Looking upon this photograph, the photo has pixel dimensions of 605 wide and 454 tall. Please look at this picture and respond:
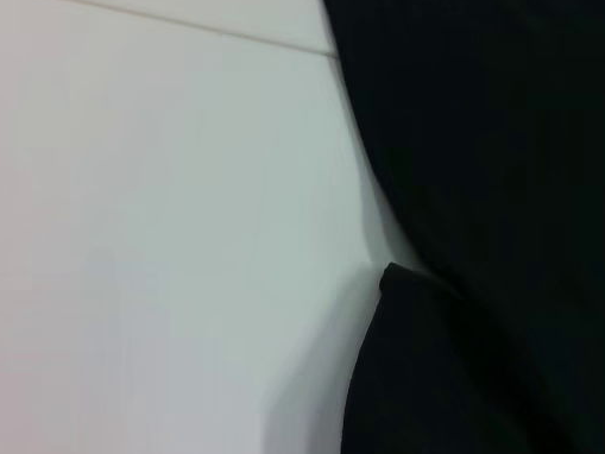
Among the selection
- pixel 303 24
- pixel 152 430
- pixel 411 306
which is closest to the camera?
pixel 152 430

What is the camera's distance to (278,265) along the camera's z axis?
0.849ft

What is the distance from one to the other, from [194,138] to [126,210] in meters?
0.048

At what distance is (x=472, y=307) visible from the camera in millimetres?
274

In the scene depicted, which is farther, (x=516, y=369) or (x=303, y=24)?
(x=303, y=24)

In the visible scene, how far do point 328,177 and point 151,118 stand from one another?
74 millimetres

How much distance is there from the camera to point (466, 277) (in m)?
0.281

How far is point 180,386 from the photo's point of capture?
21.5cm

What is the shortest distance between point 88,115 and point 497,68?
214 mm

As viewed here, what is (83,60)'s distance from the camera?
0.292m

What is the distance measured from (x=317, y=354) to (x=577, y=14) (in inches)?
12.34

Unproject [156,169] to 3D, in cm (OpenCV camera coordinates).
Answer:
(-5.4, -2.1, 26.8)

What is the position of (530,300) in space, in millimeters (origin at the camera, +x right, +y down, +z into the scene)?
(89, 29, 285)

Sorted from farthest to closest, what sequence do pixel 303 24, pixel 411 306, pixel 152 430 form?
pixel 303 24, pixel 411 306, pixel 152 430

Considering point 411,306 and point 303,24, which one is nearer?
point 411,306

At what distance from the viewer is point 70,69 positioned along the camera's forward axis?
0.286 m

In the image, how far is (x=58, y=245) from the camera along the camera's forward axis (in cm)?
23.3

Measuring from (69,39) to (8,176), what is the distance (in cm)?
7.9

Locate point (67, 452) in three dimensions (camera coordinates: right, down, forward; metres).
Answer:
(-0.063, 0.060, 0.192)

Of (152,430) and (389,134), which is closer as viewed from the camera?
(152,430)

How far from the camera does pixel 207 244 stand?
0.833ft

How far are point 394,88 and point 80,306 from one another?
7.53 inches

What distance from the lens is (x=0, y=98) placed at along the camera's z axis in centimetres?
26.5
